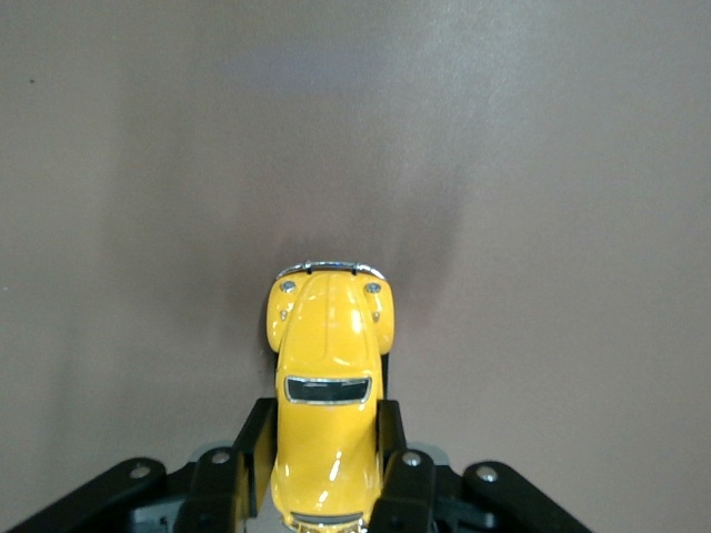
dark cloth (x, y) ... not in this picture
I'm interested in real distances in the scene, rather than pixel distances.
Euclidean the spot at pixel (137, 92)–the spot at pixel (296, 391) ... 0.12 metres
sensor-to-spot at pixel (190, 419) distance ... 0.18 metres
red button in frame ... nope
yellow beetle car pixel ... (324, 389)
